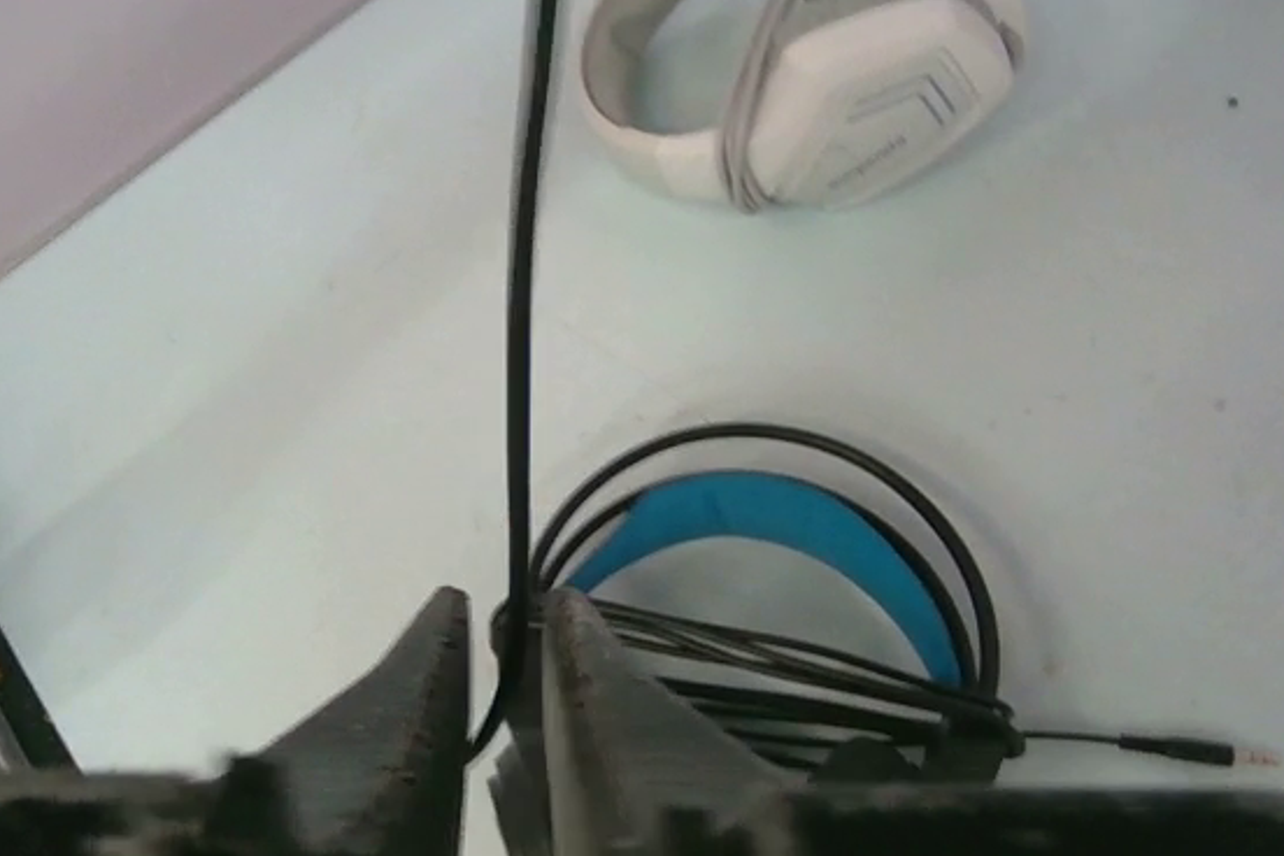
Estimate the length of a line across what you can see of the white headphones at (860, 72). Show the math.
Physical size ≈ 20.0 cm
Opposite edges: (582, 72), (1013, 72)
Size in pixels = 1013 - 582 = 431 px
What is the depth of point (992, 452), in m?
0.413
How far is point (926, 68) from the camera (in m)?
0.404
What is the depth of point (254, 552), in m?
0.471
